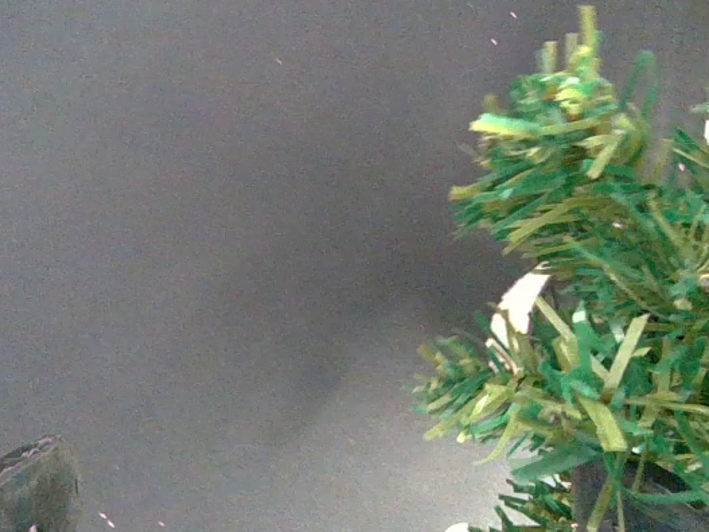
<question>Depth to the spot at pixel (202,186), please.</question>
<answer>28.2 centimeters</answer>
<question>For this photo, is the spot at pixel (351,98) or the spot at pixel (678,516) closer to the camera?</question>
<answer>the spot at pixel (678,516)</answer>
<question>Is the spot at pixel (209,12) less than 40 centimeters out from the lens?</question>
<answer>yes</answer>
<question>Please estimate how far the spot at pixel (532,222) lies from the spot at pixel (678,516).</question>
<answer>7.0 centimeters</answer>
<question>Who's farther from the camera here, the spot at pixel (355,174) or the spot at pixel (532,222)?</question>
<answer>the spot at pixel (355,174)</answer>
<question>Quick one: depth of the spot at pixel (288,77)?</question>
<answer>29.5 centimeters</answer>
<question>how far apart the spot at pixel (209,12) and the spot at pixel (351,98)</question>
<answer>9.5 centimeters</answer>
